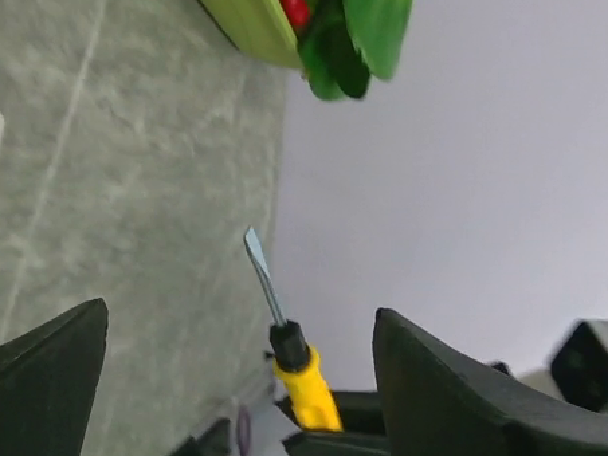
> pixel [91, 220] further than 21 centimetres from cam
yes
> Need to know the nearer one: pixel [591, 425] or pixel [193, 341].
pixel [591, 425]
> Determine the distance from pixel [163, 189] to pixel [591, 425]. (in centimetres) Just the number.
38
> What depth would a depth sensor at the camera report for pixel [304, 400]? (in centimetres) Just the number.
21
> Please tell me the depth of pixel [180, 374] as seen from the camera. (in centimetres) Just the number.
48
